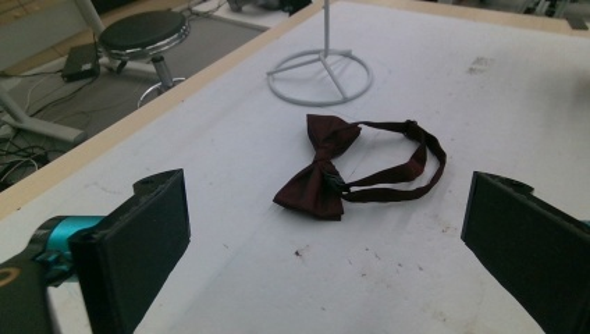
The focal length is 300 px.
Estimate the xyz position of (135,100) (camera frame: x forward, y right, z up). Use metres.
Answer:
(1.597, -0.842, 0.344)

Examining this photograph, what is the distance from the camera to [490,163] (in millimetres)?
274

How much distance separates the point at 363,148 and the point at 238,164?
125mm

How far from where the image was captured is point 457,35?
0.45 metres

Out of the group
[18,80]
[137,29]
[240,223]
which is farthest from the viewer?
[18,80]

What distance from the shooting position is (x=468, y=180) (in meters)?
0.26

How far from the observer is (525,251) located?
7.1cm

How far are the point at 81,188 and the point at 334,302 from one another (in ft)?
0.86

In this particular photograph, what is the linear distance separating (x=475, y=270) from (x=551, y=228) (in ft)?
0.56

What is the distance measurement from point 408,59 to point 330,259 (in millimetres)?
316

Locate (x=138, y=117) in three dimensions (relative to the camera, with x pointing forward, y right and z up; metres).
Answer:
(0.401, -0.208, 0.064)

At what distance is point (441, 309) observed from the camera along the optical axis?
0.19 m

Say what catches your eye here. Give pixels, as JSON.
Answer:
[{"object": "bow tie", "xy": [327, 174]}]

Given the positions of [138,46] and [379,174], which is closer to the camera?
[379,174]

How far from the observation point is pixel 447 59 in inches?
15.96

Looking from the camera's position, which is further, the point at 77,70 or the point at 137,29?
the point at 77,70

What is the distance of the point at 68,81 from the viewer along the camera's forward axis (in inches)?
70.11

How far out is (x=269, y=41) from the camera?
0.54 meters
